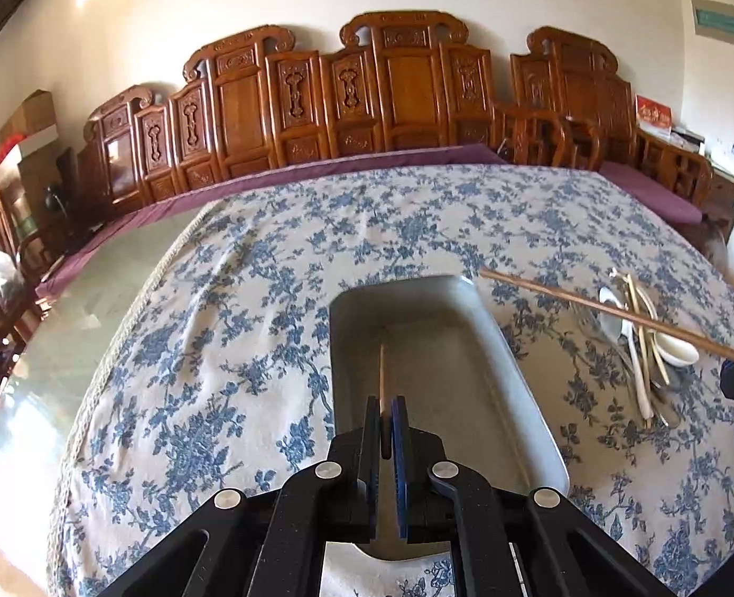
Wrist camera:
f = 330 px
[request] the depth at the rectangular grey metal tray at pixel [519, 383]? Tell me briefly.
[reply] Estimated at 18.8 cm.
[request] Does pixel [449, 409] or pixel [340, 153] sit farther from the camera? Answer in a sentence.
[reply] Pixel [340, 153] sits farther back.
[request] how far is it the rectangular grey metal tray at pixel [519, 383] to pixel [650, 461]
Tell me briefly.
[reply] roughly 14.7 cm
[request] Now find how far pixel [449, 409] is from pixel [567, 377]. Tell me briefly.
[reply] About 11.2 cm.
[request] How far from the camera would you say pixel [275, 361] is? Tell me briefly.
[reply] 29.1 cm from the camera.
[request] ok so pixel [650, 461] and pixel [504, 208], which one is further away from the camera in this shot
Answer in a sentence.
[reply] Pixel [504, 208] is further.
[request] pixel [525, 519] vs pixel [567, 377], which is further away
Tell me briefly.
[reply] pixel [567, 377]
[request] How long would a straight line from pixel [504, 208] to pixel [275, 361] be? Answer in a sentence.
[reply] My estimate is 42.9 cm.
